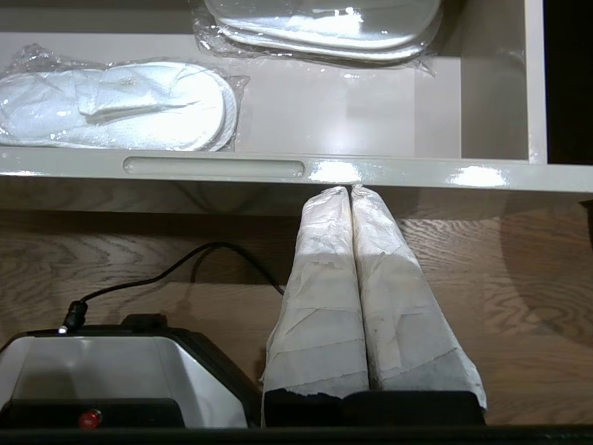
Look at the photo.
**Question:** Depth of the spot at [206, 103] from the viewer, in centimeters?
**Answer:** 44.2 cm

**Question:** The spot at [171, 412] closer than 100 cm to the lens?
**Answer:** Yes

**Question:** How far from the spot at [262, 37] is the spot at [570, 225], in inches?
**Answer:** 30.3 in

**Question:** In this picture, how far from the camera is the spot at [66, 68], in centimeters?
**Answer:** 46.4 cm

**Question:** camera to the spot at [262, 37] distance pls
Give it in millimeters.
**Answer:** 467 mm

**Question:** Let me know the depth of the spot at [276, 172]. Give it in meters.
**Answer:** 0.270 m

